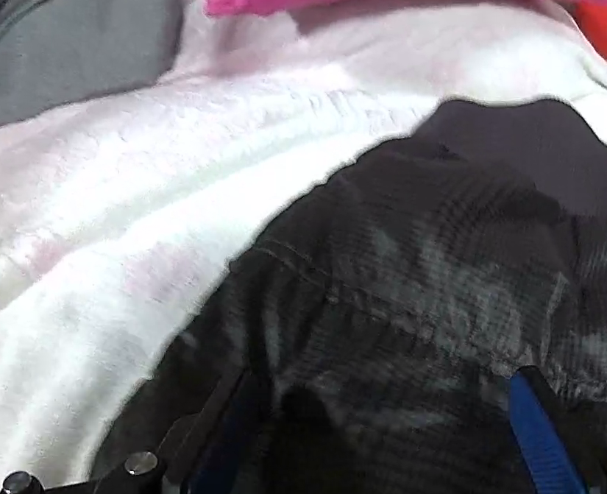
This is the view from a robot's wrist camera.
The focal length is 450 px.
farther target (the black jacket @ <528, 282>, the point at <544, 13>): point at <544, 13>
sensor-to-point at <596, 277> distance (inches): 5.5
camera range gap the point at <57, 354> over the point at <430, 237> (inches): 1.4
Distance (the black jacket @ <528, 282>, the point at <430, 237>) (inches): 1.5
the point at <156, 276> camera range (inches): 8.6
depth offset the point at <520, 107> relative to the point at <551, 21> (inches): -5.8
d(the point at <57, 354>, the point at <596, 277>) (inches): 9.1
